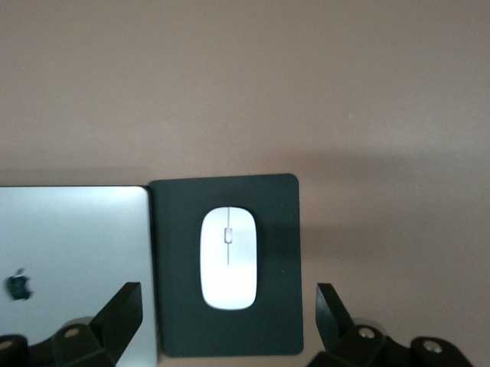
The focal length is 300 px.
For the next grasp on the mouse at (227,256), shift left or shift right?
I'd say left.

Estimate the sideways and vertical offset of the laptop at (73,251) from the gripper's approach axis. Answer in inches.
Shift 7.0in left and 0.9in down.

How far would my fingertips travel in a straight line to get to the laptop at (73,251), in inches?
The fingertips are 9.3in from the laptop at (73,251).

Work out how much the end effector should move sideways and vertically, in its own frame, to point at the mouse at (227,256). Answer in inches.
Shift 0.4in left and 0.9in down.

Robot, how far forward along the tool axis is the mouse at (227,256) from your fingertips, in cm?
Roughly 14.0cm.

